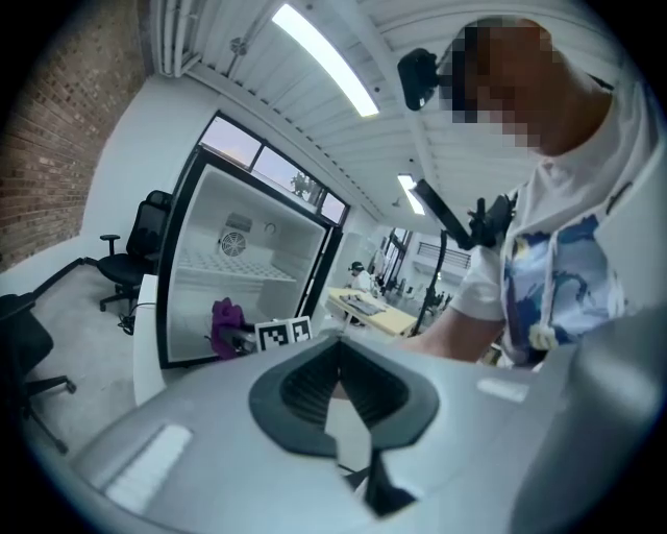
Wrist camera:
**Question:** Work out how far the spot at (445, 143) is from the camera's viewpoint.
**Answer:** 1.21 m.

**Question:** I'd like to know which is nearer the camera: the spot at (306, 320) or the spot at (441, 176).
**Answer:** The spot at (306, 320).

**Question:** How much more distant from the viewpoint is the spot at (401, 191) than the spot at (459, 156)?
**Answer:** 1.29 m.

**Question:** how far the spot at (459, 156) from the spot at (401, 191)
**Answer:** 1.30 m.

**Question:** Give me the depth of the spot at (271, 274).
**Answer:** 0.42 m.

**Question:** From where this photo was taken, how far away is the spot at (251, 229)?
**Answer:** 0.45 m.

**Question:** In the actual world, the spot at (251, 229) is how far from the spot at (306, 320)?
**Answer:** 0.33 m.

